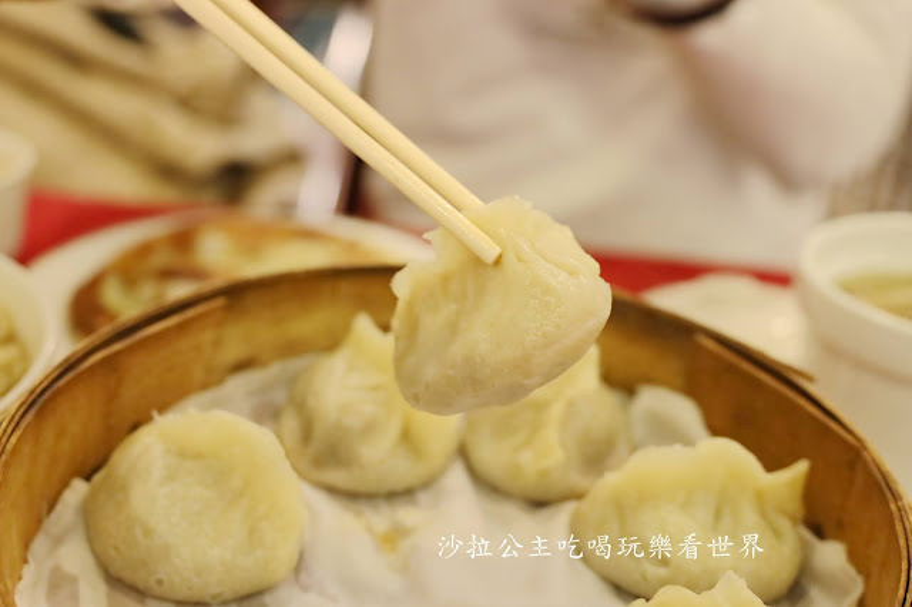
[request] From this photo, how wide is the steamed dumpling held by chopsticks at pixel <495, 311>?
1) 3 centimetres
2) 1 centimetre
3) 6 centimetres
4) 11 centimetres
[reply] 3) 6 centimetres
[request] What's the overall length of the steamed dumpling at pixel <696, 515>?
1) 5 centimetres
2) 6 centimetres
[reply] 2) 6 centimetres
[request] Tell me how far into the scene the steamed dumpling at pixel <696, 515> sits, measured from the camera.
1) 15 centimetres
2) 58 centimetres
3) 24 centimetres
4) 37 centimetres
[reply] 4) 37 centimetres
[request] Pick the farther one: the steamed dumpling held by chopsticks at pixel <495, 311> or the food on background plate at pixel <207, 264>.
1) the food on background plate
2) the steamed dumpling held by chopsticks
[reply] 1) the food on background plate
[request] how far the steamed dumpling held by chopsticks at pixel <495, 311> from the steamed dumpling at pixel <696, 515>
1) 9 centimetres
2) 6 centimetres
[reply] 1) 9 centimetres
